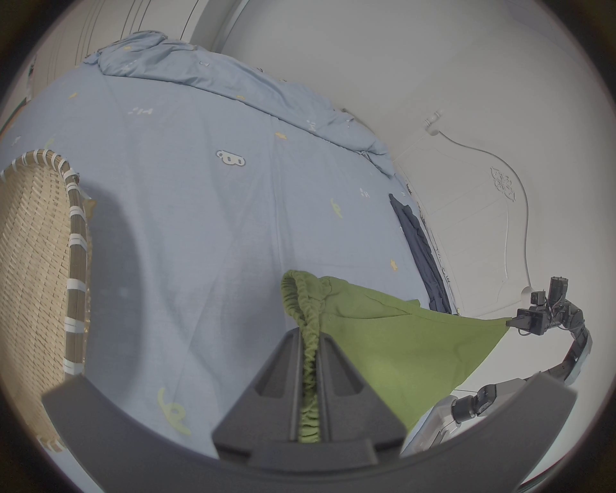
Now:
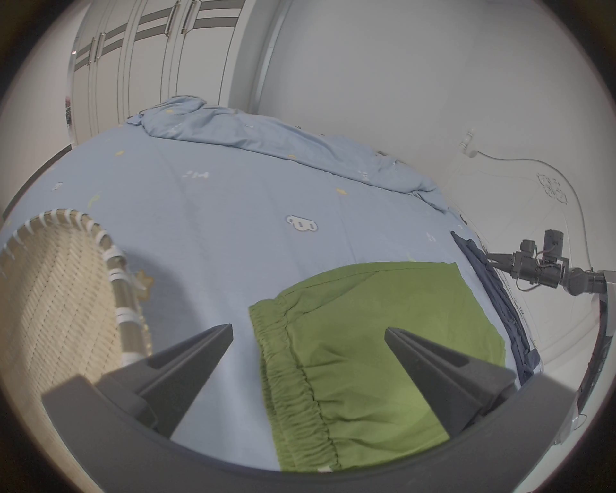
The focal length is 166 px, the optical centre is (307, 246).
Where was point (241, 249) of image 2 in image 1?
[170, 176]
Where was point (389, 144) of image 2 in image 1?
[355, 104]
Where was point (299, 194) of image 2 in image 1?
[236, 133]
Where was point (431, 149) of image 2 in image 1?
[396, 118]
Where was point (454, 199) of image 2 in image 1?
[405, 170]
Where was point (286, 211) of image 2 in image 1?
[218, 147]
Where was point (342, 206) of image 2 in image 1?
[277, 148]
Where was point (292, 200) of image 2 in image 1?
[227, 137]
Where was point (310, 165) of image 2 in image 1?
[257, 108]
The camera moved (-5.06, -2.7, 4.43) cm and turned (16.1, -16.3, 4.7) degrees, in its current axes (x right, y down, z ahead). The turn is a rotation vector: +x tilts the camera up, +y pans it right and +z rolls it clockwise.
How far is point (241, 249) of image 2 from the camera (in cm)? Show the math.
Match in image 1: (170, 176)
Lens distortion: too large to triangulate
Depth ≈ 19.1 cm
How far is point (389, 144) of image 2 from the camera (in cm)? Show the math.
Match in image 1: (355, 104)
Lens distortion: too large to triangulate
Depth ≈ 130.6 cm
